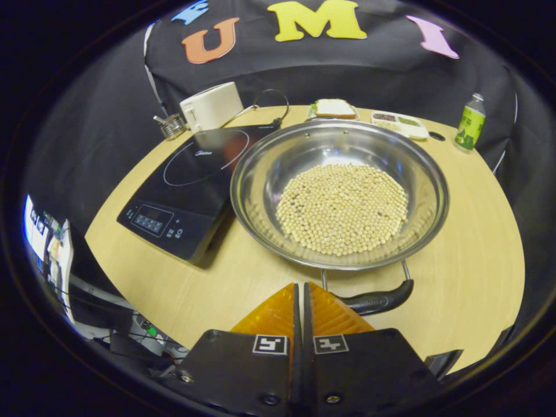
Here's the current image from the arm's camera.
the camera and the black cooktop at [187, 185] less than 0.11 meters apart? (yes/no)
No
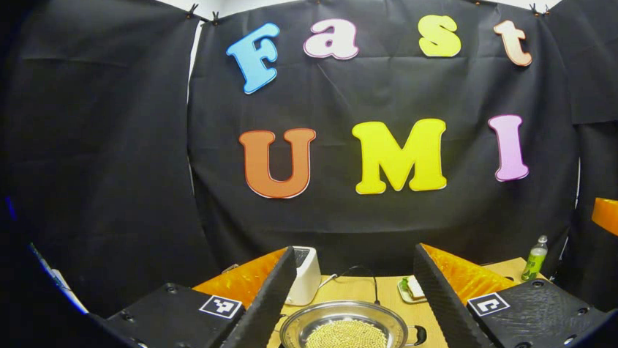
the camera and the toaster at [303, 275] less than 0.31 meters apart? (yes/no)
No
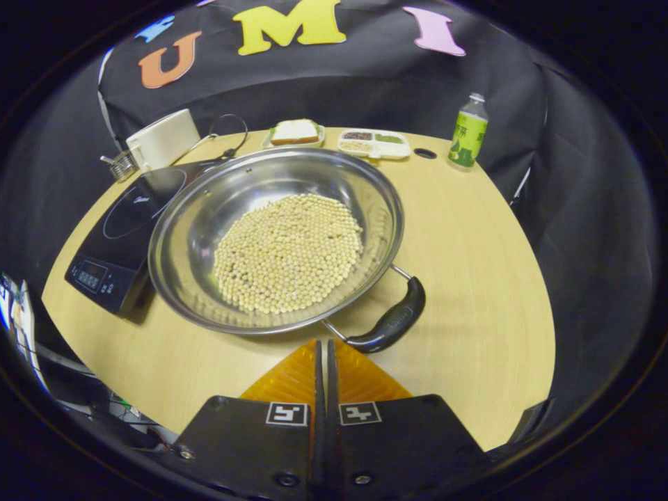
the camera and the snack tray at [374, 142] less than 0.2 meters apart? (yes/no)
No
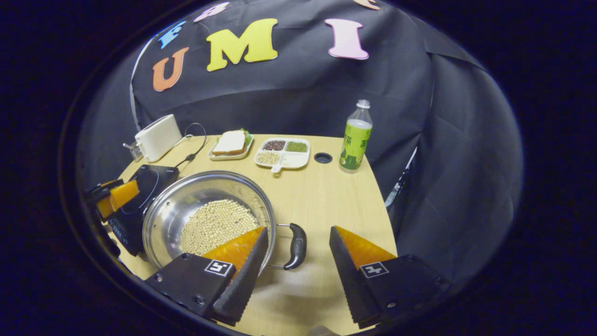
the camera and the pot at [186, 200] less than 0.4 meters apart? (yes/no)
Yes
